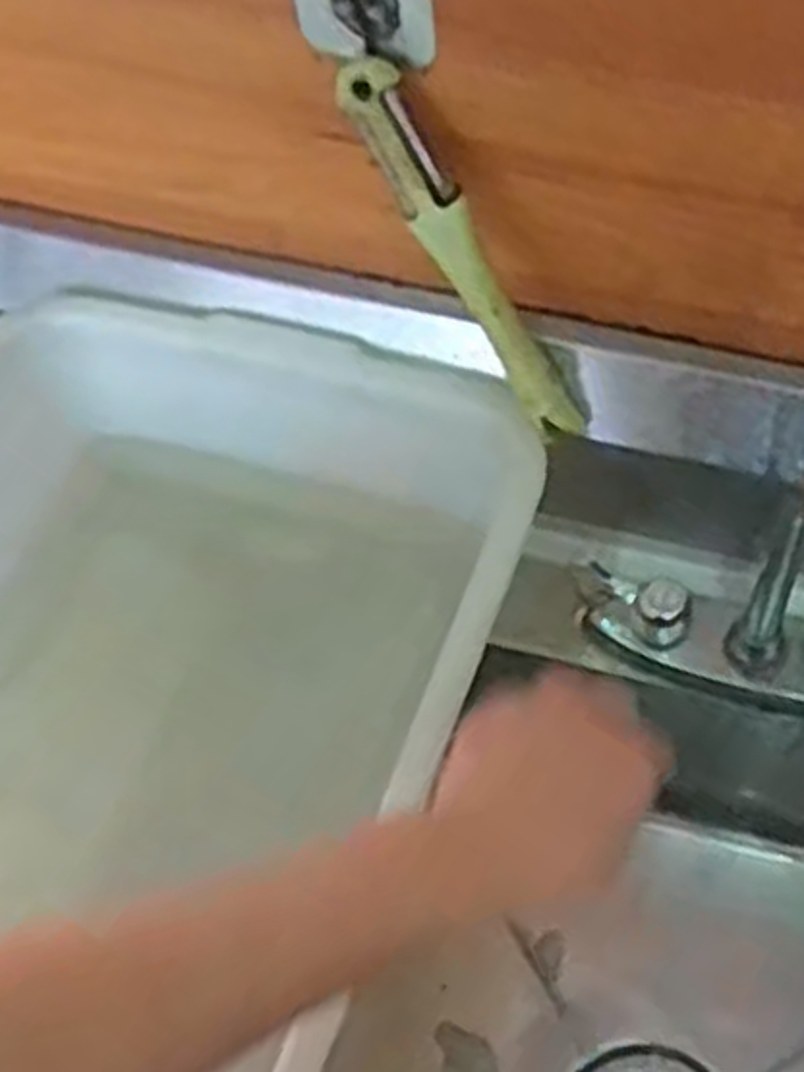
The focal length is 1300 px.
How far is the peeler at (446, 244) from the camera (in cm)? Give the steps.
Endpoints: (352, 58), (554, 431)
True size ≈ 19.0 cm
Apparent size = √((554 - 352)² + (431 - 58)²) = 424 px
Distance from the camera = focal length · true size / apparent size = 1300 · 19.0 / 424 = 58.3 cm
